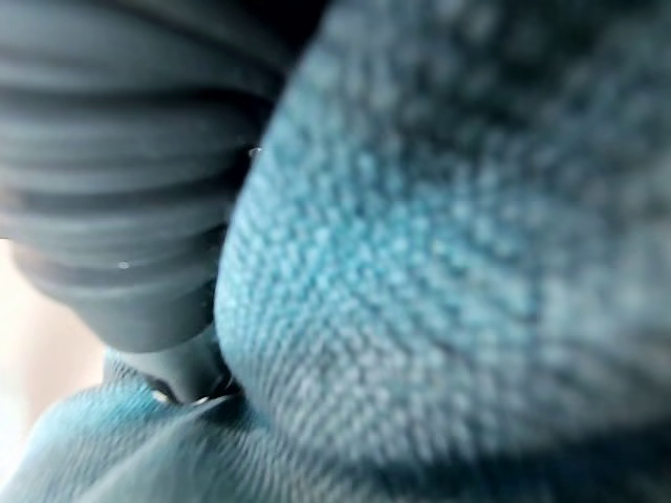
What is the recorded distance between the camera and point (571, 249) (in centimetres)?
3.6

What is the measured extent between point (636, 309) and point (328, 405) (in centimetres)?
5.9

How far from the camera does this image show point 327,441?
0.237ft

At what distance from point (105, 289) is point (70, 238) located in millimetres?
19

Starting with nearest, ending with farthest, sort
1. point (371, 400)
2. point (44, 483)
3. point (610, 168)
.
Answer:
point (610, 168) < point (371, 400) < point (44, 483)

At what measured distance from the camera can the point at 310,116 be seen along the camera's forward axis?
4.5 cm

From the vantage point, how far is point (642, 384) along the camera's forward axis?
0.108ft

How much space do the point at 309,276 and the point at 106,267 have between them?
1.90 inches

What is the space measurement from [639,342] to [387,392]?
3.8 cm

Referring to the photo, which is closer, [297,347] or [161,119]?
[161,119]

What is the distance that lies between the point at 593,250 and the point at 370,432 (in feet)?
0.161

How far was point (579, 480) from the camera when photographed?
1.50 inches

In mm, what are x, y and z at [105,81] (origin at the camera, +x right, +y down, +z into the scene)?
(-47, -39, 67)

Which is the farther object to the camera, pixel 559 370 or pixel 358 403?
pixel 358 403

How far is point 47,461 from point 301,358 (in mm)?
82

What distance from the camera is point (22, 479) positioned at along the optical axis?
3.47 inches

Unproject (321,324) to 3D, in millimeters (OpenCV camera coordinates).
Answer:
(-1, 13, 71)

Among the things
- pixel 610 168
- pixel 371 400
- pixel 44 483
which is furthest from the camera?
pixel 44 483

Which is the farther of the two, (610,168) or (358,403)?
(358,403)

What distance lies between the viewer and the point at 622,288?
0.033 m

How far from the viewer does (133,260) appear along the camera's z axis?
0.073 m

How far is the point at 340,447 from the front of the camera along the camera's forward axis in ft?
0.228

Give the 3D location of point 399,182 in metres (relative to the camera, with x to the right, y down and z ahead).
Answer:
(0.010, -0.011, 0.043)
